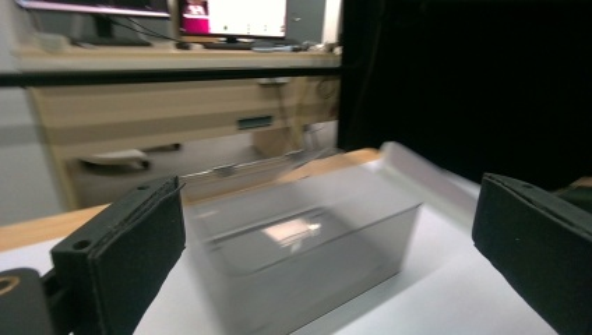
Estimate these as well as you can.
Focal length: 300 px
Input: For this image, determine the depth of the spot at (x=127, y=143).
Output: approximately 134 centimeters
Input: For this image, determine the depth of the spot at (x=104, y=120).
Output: approximately 125 centimeters
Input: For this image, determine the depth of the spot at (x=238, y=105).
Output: approximately 154 centimeters
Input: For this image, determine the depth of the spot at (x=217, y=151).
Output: approximately 214 centimeters
